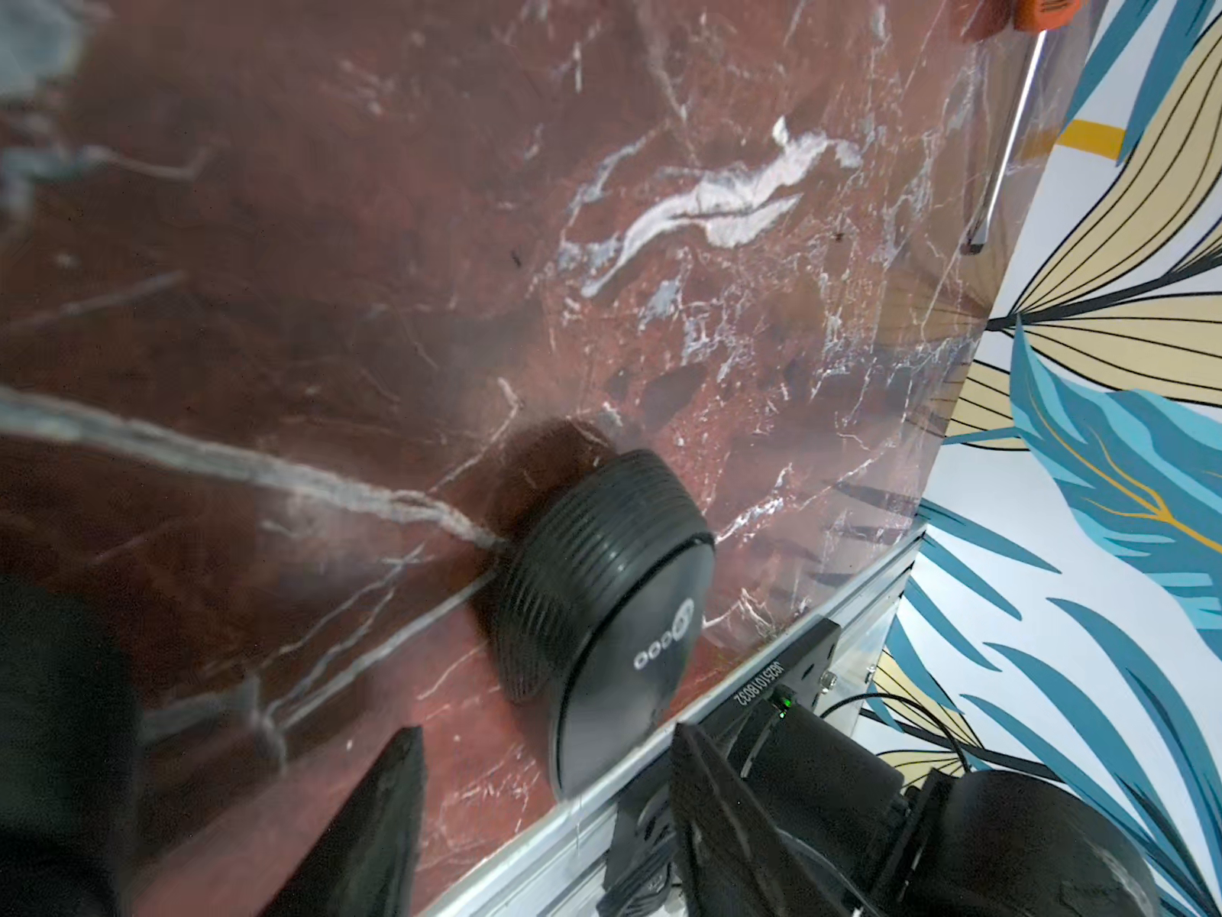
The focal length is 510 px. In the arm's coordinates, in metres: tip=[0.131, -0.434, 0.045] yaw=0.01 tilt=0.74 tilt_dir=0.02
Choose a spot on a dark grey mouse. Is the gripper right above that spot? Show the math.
Dark grey mouse: pixel (606, 620)
Where the gripper would land: (455, 649)
Error right in the picture ≈ 0.018 m
Error up in the picture ≈ 0.016 m
Picture right, in the arm's axes = (cos(yaw), sin(yaw)) = (cos(0.01), sin(0.01)) = (1.000, 0.010)
Picture up, in the arm's axes = (-sin(yaw), cos(yaw)) = (-0.010, 1.000)
Move = error right × picture right + error up × picture up = 0.018 × (1.000, 0.010) + 0.016 × (-0.010, 1.000) = (0.018, 0.016) m
Goal = tip + move = (0.131, -0.434) + (0.018, 0.016) = (0.149, -0.418) m
Distance to move = √(0.018² + 0.016²) = 0.024 m
Lined up (within 0.02 m)? 0.024 ≥ 0.02, so no
